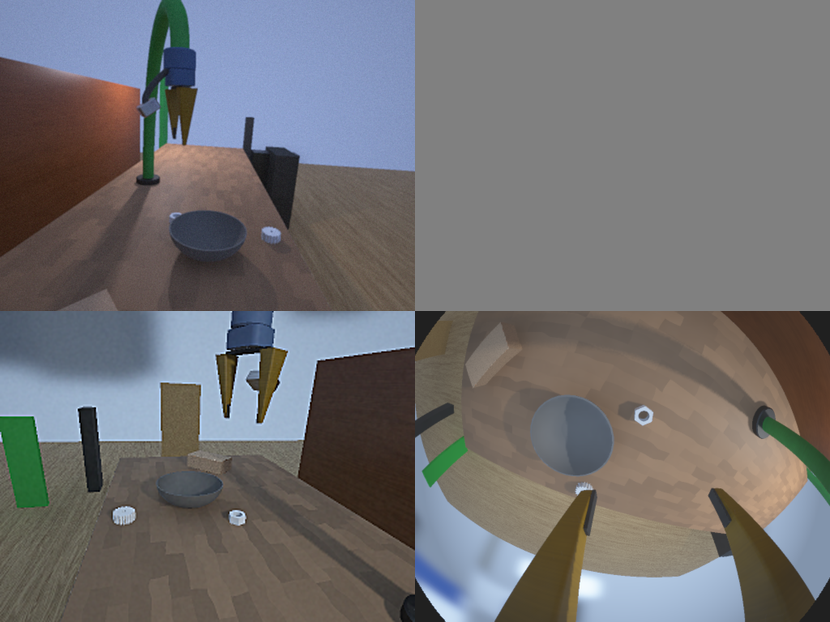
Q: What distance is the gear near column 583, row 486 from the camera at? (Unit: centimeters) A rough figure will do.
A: About 35 centimetres
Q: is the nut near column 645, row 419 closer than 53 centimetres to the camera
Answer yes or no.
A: Yes
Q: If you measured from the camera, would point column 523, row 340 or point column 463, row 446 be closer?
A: Point column 523, row 340
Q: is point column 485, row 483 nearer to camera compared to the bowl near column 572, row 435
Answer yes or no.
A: No
